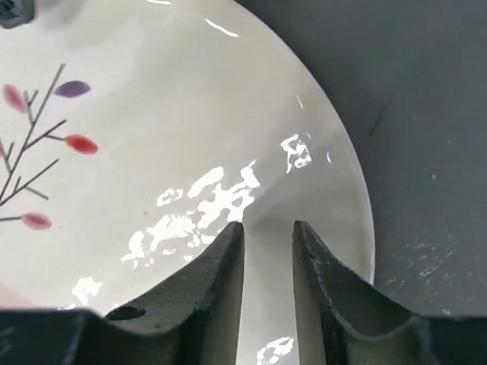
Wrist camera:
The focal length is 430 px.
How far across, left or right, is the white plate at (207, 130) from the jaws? left: 22 millimeters
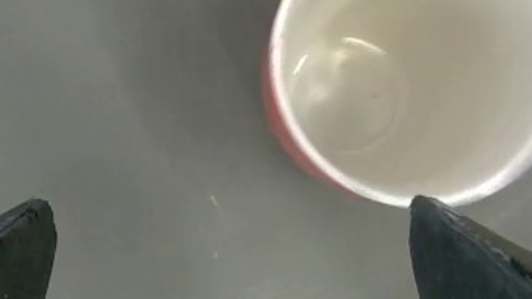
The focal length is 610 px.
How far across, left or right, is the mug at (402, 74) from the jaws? right: 73 millimeters
